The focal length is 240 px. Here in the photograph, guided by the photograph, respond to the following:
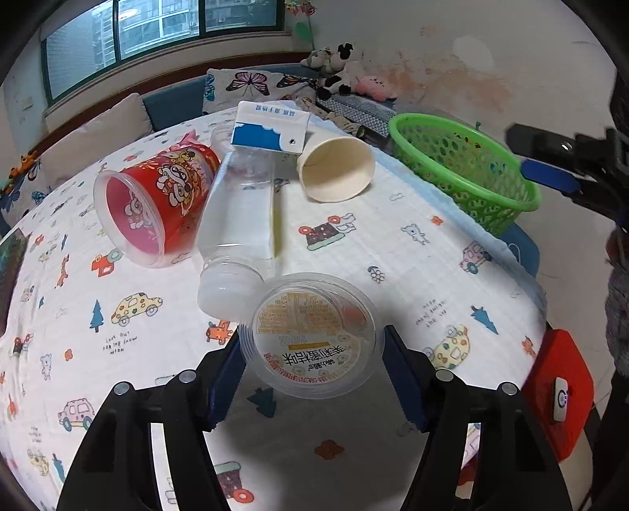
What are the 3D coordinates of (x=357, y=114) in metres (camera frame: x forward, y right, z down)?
(0.992, 0.212, -0.740)

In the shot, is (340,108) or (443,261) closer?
(443,261)

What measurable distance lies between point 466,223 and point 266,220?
210mm

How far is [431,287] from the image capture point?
6.85 inches

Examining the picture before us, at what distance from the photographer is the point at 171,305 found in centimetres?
15.5

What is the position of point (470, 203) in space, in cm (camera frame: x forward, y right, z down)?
(23.2, 18.3, -7.5)

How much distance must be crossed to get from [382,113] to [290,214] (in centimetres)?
98.8

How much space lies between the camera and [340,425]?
0.374ft

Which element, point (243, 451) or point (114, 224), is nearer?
point (243, 451)

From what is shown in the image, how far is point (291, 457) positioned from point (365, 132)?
3.965 ft

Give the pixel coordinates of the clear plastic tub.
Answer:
(312, 333)

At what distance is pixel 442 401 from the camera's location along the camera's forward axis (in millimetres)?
60

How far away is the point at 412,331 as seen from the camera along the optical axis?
0.151 m

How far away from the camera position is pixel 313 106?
1.008 m

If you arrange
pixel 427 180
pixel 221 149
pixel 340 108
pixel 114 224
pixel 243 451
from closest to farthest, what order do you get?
pixel 243 451, pixel 114 224, pixel 221 149, pixel 427 180, pixel 340 108

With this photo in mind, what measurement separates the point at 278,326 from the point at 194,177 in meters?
0.152

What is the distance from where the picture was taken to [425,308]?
0.162 meters

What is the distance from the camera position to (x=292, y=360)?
10.4 cm
